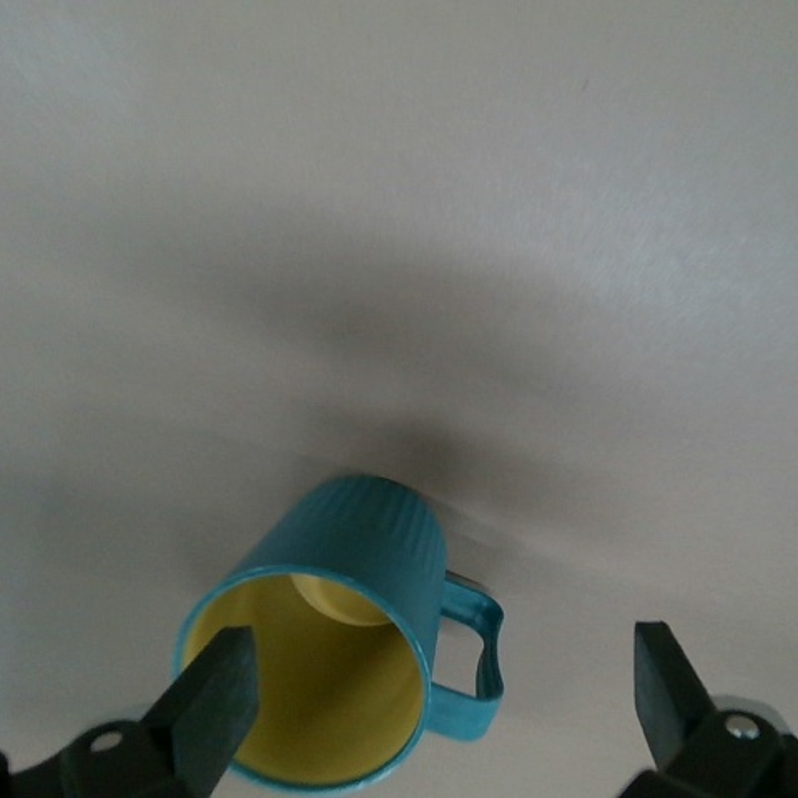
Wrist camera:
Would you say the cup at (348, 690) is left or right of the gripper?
left
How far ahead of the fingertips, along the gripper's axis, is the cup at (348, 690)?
~8.6 centimeters
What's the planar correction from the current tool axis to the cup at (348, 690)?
left: 4.4 centimeters, then down: 6.6 centimeters
